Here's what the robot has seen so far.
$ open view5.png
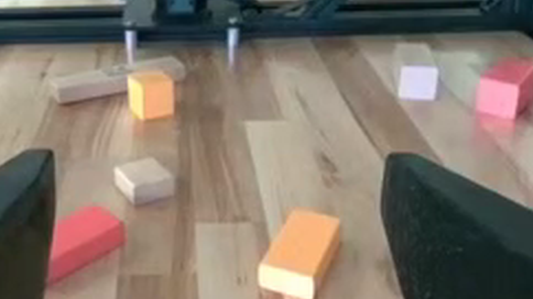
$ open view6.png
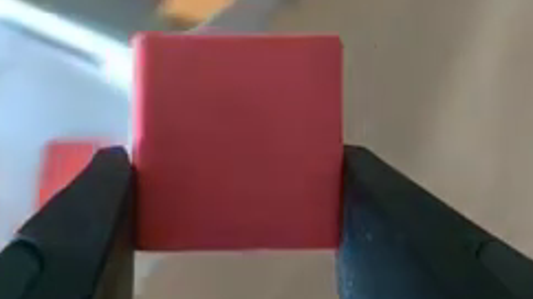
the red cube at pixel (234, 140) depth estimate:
10 cm
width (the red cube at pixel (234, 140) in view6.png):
3 cm
